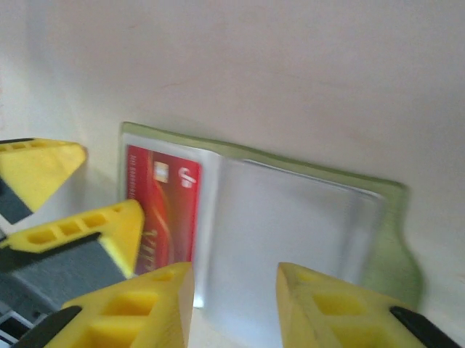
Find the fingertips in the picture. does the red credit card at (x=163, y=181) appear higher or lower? higher
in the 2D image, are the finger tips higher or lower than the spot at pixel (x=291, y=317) higher
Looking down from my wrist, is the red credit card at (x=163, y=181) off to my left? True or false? true
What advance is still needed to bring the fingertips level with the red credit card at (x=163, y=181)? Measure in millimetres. 80mm
